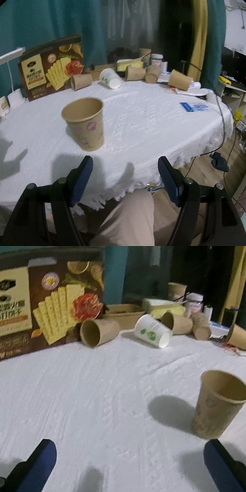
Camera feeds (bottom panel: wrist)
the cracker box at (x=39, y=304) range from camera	41 centimetres.
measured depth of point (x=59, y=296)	43 centimetres.
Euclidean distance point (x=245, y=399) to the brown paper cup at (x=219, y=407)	4 centimetres.
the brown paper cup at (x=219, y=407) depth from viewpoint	21 centimetres.
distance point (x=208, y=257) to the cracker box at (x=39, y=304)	109 centimetres.
